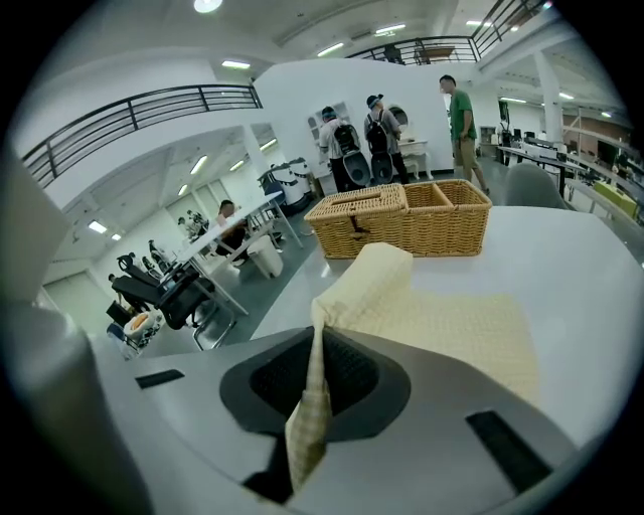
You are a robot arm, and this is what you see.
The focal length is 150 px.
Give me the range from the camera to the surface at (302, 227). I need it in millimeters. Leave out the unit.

2476

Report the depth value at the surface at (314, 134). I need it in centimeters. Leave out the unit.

290.5

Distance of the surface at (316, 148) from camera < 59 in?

no

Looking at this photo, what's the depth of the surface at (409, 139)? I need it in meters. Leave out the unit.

2.330

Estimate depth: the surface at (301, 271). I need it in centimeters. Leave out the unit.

32.3

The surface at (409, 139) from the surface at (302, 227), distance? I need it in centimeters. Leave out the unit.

275.9

